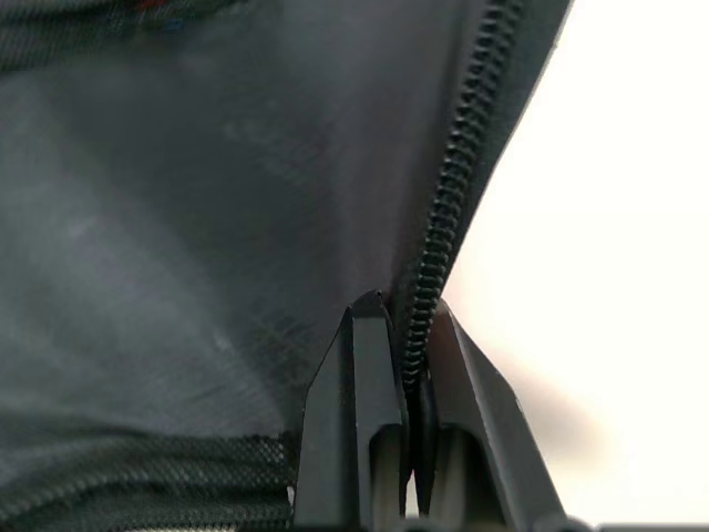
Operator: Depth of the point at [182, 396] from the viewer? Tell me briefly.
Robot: About 9.9 cm.
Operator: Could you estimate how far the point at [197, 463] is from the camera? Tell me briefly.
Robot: Around 8.7 cm.
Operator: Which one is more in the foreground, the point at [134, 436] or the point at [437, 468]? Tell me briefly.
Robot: Looks like the point at [437, 468].
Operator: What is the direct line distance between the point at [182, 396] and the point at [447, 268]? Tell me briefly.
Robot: ~6.8 cm
